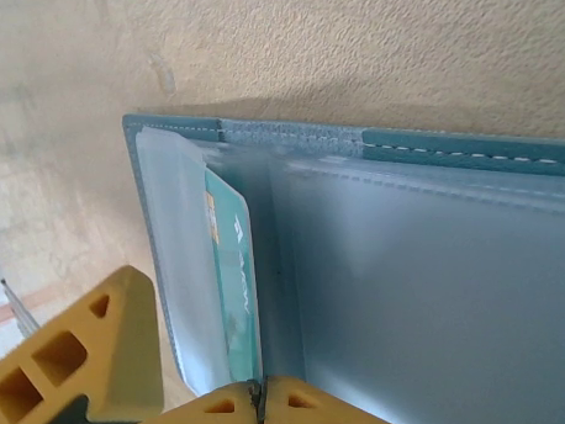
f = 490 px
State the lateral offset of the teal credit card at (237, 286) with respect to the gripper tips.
I need to move sideways to line up with the teal credit card at (237, 286), and the move is 0.2 inches to the left.

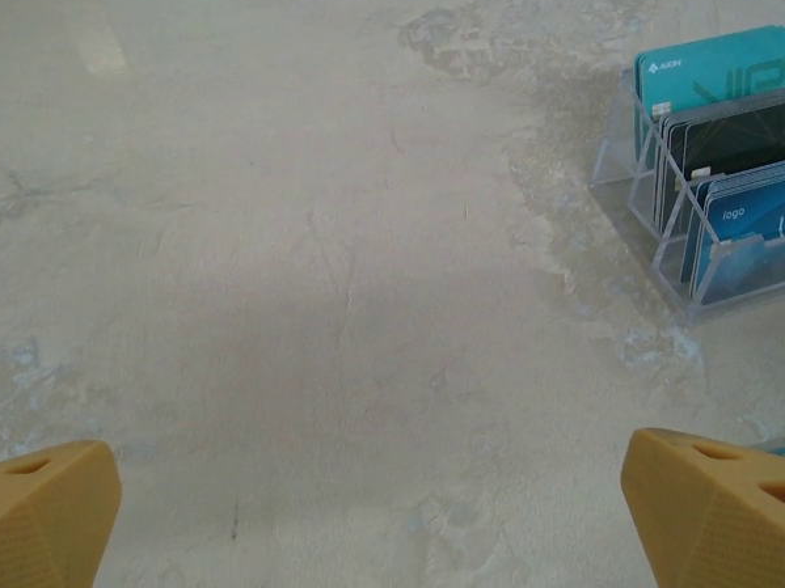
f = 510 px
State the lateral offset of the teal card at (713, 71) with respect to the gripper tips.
I need to move sideways to line up with the teal card at (713, 71), and the move is 7.0 inches to the right.

